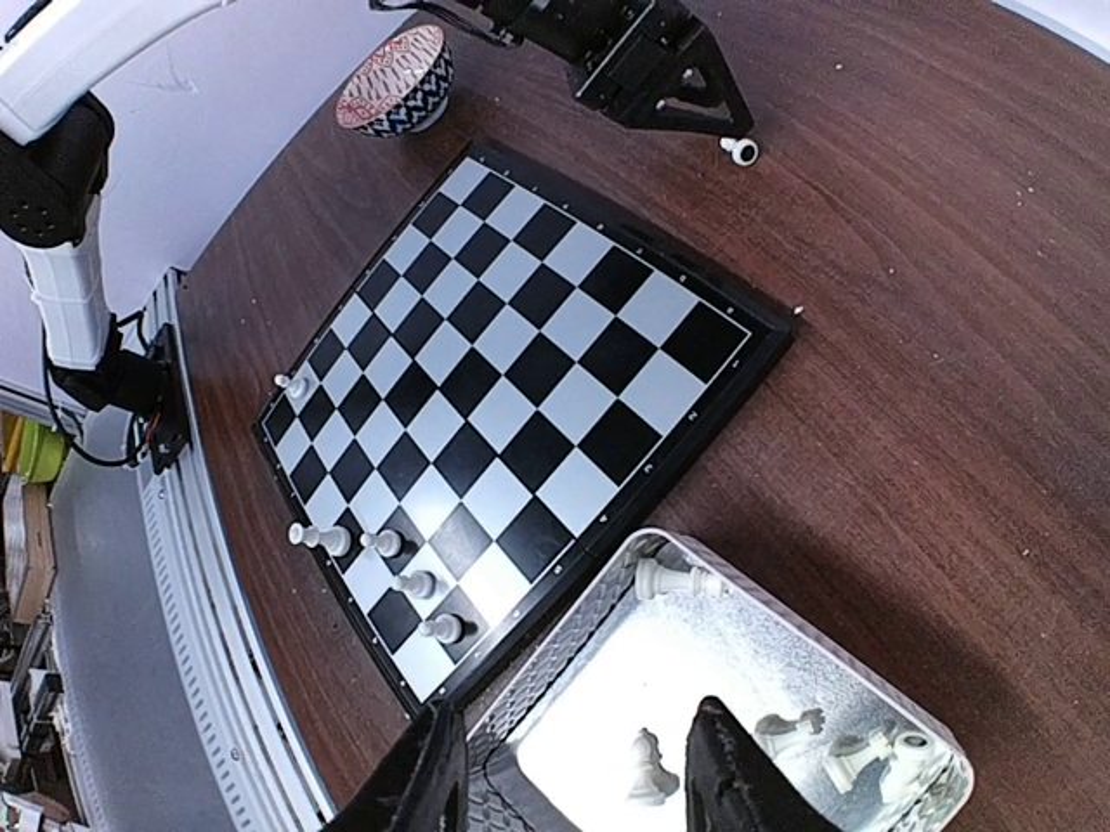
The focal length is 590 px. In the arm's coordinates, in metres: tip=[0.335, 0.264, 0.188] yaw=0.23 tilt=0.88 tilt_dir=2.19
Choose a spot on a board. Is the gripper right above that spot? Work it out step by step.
Board: at (533, 359)
Spot straight below the gripper: (738, 663)
Offset right in the image ≈ -0.092 m
Offset up in the image ≈ 0.159 m
Image right, in the arm's axes = (cos(yaw), sin(yaw)) = (cos(0.23), sin(0.23)) = (0.974, 0.228)
Image up, in the arm's axes = (-sin(yaw), cos(yaw)) = (-0.228, 0.974)
Move = offset right · image right + offset up · image up = -0.092 · (0.974, 0.228) + 0.159 · (-0.228, 0.974) = (-0.126, 0.134) m
Goal = tip + move = (0.335, 0.264) + (-0.126, 0.134) = (0.209, 0.398) m
Distance to move = √((-0.126)² + 0.134²) = 0.184 m
Lined up (within 0.02 m)? 0.184 ≥ 0.02, so no
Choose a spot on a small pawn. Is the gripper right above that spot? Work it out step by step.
Small pawn: at (444, 628)
Spot straight below the gripper: (738, 663)
Offset right in the image ≈ -0.144 m
Offset up in the image ≈ 0.019 m
Image right, in the arm's axes = (cos(yaw), sin(yaw)) = (cos(0.23), sin(0.23)) = (0.974, 0.228)
Image up, in the arm's axes = (-sin(yaw), cos(yaw)) = (-0.228, 0.974)
Move = offset right · image right + offset up · image up = -0.144 · (0.974, 0.228) + 0.019 · (-0.228, 0.974) = (-0.145, -0.014) m
Goal = tip + move = (0.335, 0.264) + (-0.145, -0.014) = (0.190, 0.250) m
Distance to move = √((-0.145)² + (-0.014)²) = 0.146 m
Lined up (within 0.02 m)? 0.146 ≥ 0.02, so no
